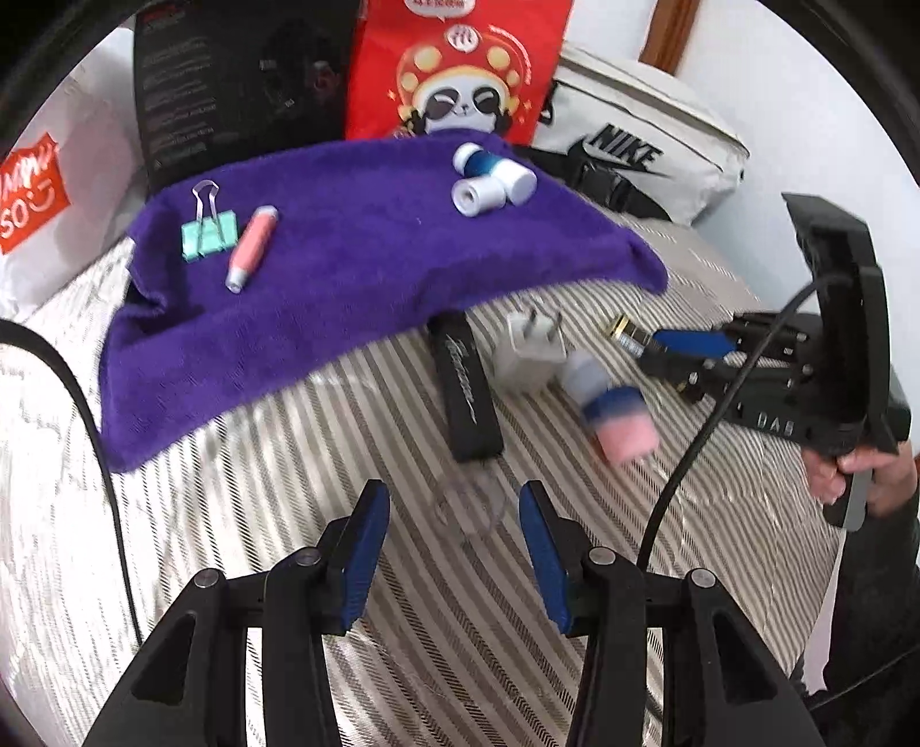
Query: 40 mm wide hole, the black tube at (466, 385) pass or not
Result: yes
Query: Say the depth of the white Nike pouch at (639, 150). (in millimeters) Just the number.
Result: 314
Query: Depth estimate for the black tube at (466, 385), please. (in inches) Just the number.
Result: 6.7
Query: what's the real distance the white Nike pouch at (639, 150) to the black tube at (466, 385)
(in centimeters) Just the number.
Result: 40.7
